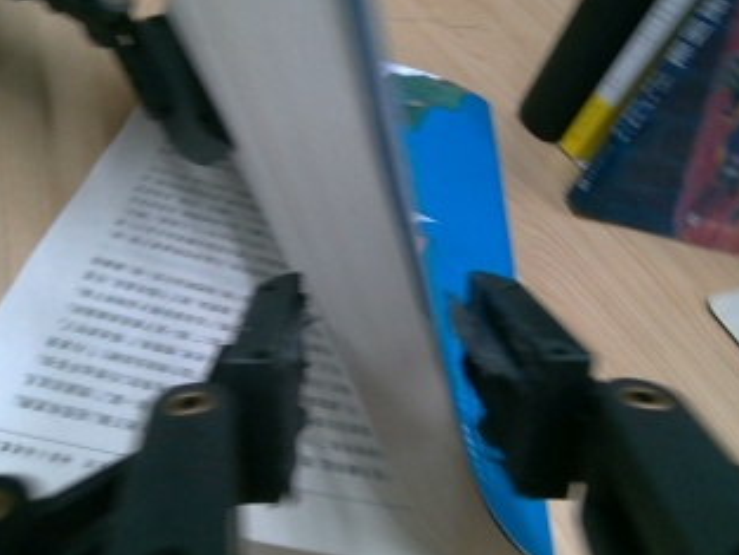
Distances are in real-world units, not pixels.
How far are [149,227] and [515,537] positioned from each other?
17.2 centimetres

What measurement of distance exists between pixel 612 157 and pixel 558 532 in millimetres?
187

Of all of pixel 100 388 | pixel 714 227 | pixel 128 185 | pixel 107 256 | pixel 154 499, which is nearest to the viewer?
pixel 154 499

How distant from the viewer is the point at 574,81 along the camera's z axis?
307 mm

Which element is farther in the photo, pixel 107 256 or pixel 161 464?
pixel 107 256

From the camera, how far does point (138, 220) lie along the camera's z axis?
0.204 meters

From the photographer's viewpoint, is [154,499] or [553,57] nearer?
[154,499]

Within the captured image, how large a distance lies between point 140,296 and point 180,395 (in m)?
0.127

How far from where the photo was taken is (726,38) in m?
0.233

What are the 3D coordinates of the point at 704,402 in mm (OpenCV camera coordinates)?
(147, 55, 232)

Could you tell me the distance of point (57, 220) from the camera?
0.194 m

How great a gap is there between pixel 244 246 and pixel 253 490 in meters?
0.145

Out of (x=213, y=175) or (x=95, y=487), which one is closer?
(x=95, y=487)

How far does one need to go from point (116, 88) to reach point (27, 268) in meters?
0.122

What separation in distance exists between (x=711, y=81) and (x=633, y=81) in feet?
0.151

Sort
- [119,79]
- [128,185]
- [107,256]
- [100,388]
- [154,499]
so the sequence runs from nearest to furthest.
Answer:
[154,499] → [100,388] → [107,256] → [128,185] → [119,79]

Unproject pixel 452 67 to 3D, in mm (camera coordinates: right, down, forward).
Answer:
(58, -150, 368)

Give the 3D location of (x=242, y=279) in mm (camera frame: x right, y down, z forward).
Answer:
(-50, 1, 199)

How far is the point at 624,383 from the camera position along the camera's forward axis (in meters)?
0.072

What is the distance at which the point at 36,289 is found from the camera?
0.173 meters

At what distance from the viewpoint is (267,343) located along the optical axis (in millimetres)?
78

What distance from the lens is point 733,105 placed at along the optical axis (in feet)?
0.845

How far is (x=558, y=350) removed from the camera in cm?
7.5
